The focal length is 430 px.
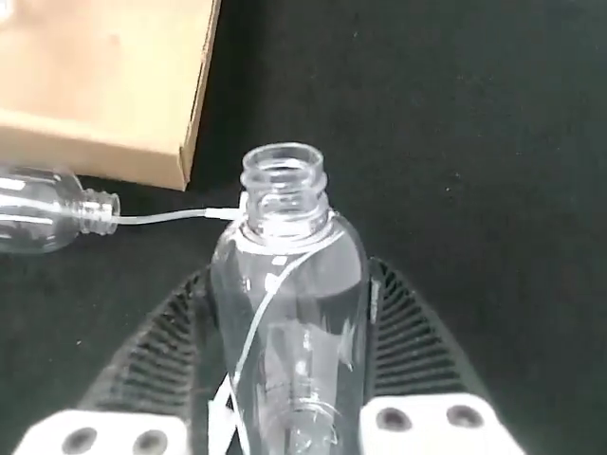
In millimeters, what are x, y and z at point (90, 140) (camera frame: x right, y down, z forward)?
(-85, -34, 178)

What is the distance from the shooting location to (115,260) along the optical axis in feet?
0.703

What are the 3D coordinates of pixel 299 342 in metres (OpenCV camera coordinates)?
(0.000, 0.032, 0.114)

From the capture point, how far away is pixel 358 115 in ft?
0.844

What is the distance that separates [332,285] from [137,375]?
0.051 metres

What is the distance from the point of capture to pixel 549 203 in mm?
262

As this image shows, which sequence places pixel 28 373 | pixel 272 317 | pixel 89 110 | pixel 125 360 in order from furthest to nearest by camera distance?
pixel 89 110 > pixel 28 373 > pixel 272 317 > pixel 125 360

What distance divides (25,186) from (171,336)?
127 millimetres

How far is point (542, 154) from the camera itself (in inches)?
10.65

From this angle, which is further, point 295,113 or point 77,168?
point 295,113

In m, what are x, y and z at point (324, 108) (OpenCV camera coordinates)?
(0.016, -0.068, 0.255)

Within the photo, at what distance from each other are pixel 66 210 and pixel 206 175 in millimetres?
71

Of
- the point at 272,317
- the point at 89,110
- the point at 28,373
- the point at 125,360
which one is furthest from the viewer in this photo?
the point at 89,110

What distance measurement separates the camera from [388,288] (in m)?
0.120

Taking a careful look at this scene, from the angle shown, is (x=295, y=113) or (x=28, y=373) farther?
(x=295, y=113)

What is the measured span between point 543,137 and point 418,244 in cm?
11.4

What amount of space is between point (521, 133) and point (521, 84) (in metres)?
0.035

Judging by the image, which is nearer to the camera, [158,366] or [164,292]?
[158,366]

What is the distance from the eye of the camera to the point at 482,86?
10.87 inches

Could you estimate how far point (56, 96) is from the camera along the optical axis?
230 millimetres

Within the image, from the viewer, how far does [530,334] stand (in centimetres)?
24.0

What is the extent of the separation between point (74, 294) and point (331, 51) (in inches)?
7.78

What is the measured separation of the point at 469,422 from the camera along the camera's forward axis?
0.254 ft
